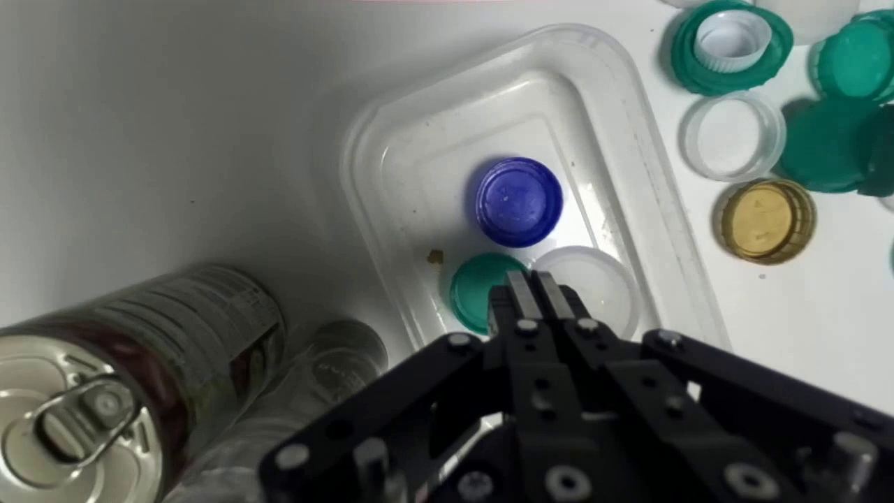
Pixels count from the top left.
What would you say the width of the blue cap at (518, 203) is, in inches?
1.6
